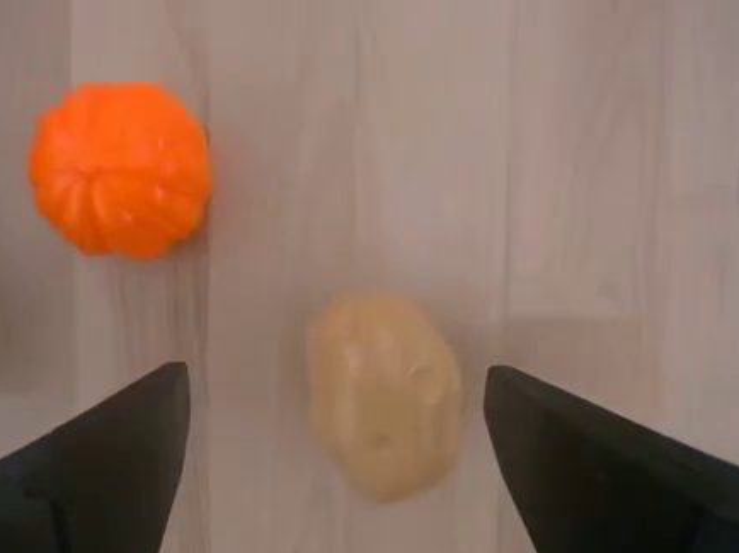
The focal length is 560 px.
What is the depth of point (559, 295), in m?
0.176
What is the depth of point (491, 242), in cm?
17.8
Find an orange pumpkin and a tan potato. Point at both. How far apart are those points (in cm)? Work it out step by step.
Orange pumpkin: at (120, 167), depth ≈ 15.0 cm
Tan potato: at (385, 392), depth ≈ 14.7 cm
Offset in the image plane ≈ 9.4 cm
Depth offset = 15.0 - 14.7 = 0.3 cm
Straight-line distance = √(offset in the image plane² + depth offset²) = √(9.4² + 0.3²) = 9.4 cm
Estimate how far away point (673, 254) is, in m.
0.171
